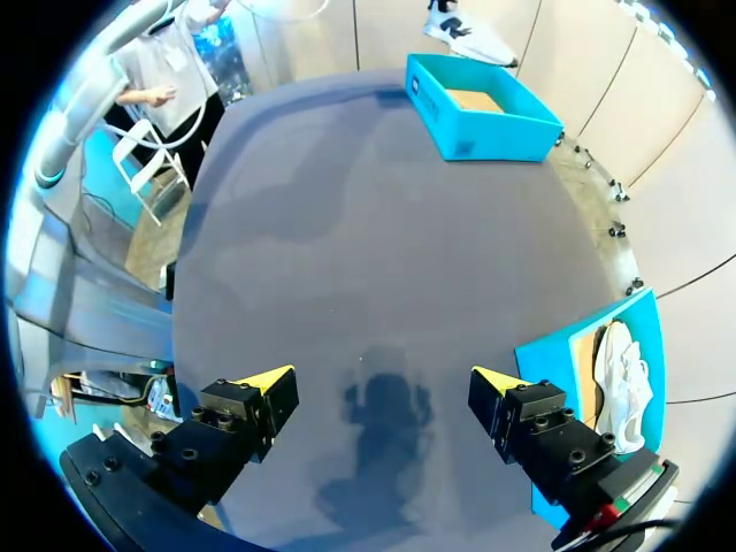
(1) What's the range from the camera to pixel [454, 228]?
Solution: Roughly 42cm.
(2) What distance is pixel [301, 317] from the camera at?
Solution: It's 37cm away.
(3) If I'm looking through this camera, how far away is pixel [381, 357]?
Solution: Estimated at 35cm.
